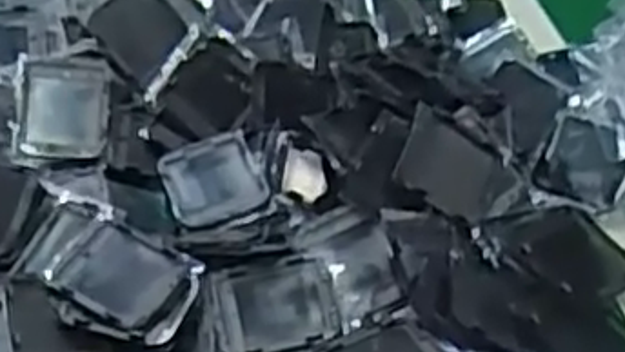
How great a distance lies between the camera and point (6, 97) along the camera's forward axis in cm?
45.9

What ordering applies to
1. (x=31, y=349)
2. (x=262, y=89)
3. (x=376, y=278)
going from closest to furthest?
(x=31, y=349)
(x=376, y=278)
(x=262, y=89)

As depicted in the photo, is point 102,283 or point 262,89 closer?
point 102,283

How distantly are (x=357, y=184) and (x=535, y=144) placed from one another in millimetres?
87

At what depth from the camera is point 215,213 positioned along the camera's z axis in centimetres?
39.4

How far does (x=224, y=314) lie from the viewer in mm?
366

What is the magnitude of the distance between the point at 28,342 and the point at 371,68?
0.607 ft

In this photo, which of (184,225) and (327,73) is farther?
(327,73)

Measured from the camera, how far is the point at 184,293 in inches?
14.49

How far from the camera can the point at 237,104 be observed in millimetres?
437

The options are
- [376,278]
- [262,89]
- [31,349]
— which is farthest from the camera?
[262,89]

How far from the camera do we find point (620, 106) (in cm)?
43.1

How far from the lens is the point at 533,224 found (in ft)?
1.351

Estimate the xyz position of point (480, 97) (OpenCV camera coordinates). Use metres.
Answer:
(0.067, -0.031, 0.458)

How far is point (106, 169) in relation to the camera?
1.332 feet

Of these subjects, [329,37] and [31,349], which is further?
[329,37]

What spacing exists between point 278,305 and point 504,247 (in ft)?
0.285

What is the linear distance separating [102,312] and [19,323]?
0.027m

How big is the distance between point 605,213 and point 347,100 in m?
0.105

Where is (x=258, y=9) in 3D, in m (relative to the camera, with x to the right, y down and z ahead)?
(-0.022, -0.066, 0.452)

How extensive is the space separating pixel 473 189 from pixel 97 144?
0.454 feet

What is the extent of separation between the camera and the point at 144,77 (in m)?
0.444

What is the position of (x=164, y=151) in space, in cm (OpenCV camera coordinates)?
(-5.5, -0.9, 41.7)
